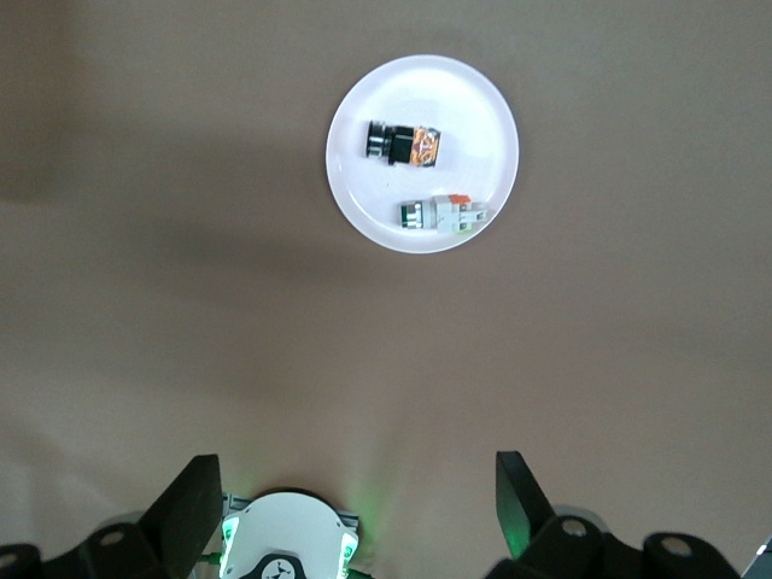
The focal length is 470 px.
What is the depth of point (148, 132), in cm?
45.2
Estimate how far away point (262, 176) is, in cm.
46.8
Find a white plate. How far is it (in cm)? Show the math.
Pixel: (440, 93)
Edges: (422, 56), (422, 252)
Apparent size = 252 − 56 = 196 px
Actual size ≈ 18.3 cm
Depth = focal length × actual size ÷ apparent size = 470 × 18.3 ÷ 196 = 43.9 cm
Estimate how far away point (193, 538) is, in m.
0.13
